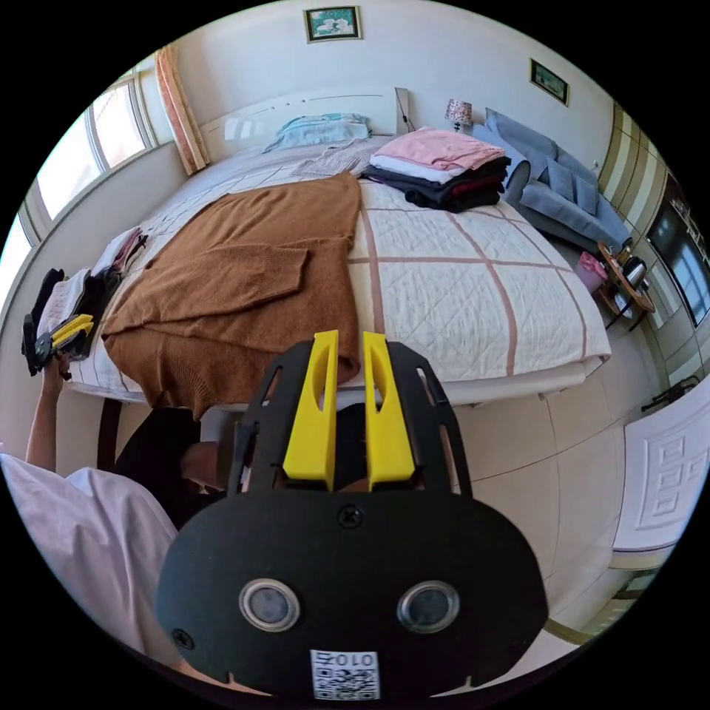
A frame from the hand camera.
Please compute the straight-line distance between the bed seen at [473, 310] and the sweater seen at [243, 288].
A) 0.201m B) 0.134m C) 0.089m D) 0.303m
D
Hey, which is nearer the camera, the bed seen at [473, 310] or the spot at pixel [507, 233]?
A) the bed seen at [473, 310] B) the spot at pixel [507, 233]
A
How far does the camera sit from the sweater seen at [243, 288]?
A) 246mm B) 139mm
A
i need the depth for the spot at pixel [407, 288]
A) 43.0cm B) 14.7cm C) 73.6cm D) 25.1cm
D
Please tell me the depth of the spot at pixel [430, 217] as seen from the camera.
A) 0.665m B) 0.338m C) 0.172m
B
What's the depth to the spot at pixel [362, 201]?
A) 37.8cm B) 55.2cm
A
